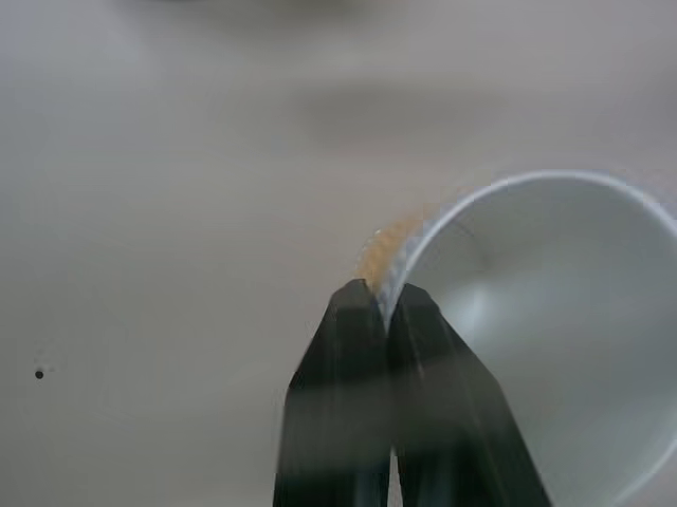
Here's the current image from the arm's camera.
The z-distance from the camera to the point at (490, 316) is 14.5 centimeters.
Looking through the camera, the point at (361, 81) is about 17.0 centimeters away.
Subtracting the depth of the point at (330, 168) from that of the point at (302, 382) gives -10.5 centimeters.
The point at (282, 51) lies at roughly 16.1 centimeters from the camera.
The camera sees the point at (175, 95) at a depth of 15.4 centimeters.
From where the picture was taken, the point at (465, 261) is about 14.9 centimeters away.
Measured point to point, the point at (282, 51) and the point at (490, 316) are 12.6 centimeters apart.
